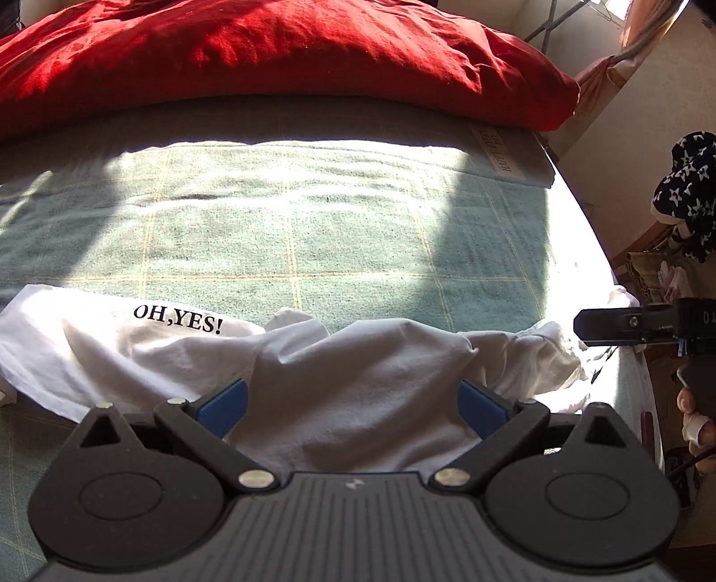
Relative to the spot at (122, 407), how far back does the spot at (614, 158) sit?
927 mm

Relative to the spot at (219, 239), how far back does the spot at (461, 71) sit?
160 mm

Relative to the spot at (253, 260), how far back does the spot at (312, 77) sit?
97 mm

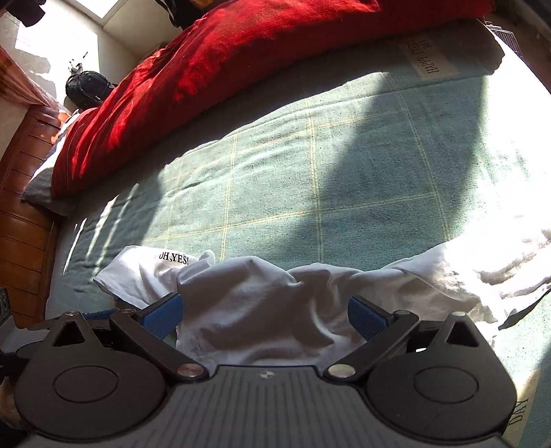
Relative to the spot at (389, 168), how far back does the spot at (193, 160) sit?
234 mm

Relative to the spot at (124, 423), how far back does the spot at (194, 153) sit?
513 mm

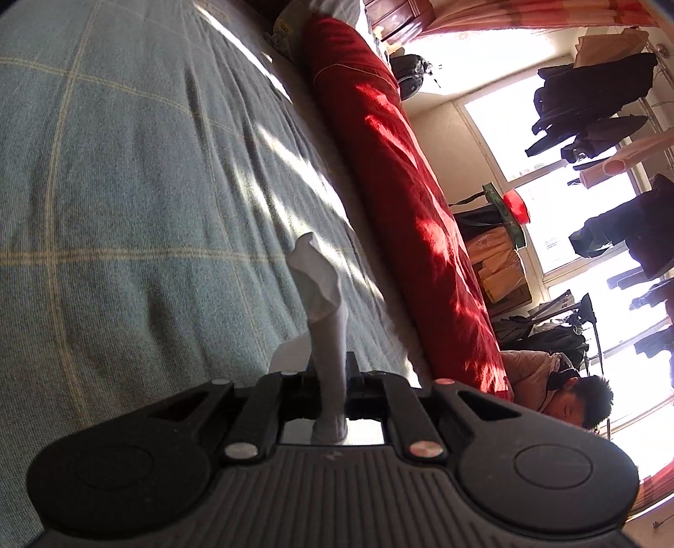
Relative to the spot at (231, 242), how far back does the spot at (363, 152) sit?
366 mm

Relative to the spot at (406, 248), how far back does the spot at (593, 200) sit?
1079 mm

